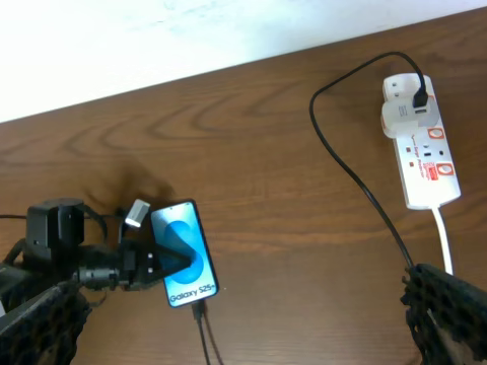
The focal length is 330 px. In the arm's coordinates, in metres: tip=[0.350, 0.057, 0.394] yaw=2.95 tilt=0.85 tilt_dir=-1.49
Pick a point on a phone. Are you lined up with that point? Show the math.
Phone: pixel (192, 284)
Going straight down, the gripper lands at: (318, 310)
Gap right in the picture ≈ -0.186 m
Gap up in the picture ≈ 0.036 m
Picture right, in the arm's axes = (cos(yaw), sin(yaw)) = (cos(2.95), sin(2.95)) = (-0.982, 0.190)
Picture up, in the arm's axes = (-sin(yaw), cos(yaw)) = (-0.190, -0.982)
Move = gap right · picture right + gap up · picture up = -0.186 · (-0.982, 0.190) + 0.036 · (-0.190, -0.982) = (0.176, -0.071) m
Target = tip + move = (0.350, 0.057) + (0.176, -0.071) = (0.526, -0.014) m
Length of the move = √(0.176² + (-0.071)²) = 0.190 m
Lined up (within 0.02 m)? 0.190 ≥ 0.02, so no
